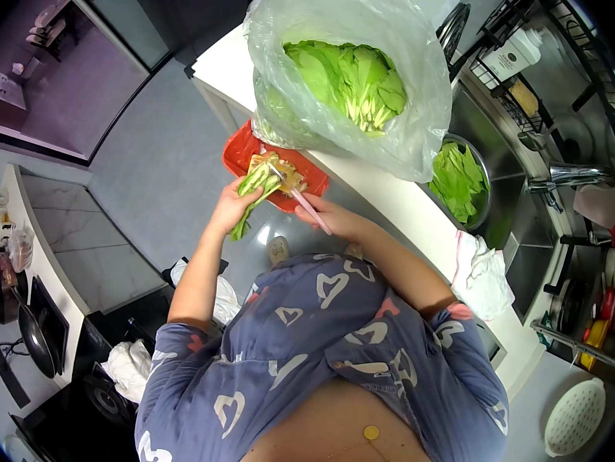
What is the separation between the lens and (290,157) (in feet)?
2.365

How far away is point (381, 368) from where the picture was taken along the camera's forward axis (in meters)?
0.184

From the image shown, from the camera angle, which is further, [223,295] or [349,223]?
[223,295]

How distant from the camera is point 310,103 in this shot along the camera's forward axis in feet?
0.784

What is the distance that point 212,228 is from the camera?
16.39 inches

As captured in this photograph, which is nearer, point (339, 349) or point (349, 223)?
point (339, 349)

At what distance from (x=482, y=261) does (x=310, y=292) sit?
18.16 inches

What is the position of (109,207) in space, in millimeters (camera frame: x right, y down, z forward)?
(-1424, -179, 1259)

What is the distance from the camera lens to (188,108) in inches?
43.16

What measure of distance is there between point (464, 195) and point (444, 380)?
0.702 m

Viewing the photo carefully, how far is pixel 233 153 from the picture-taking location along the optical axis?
601 mm

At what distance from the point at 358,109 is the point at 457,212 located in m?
0.539

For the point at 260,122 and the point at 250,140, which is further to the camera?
the point at 250,140

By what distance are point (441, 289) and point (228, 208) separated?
40.2 centimetres

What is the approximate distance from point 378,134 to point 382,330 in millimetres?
343

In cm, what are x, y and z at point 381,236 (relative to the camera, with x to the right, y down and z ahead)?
(12.5, 0.9, 38.9)

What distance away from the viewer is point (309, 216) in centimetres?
40.9

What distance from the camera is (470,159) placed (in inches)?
26.18

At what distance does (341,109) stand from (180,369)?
18.33 inches

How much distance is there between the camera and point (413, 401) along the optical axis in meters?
0.158

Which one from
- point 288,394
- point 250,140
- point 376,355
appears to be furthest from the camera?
point 250,140

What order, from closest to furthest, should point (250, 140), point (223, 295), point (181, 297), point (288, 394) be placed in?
point (288, 394) → point (181, 297) → point (250, 140) → point (223, 295)

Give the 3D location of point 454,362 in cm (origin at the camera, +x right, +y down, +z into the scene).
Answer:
(16.7, 14.5, 19.6)
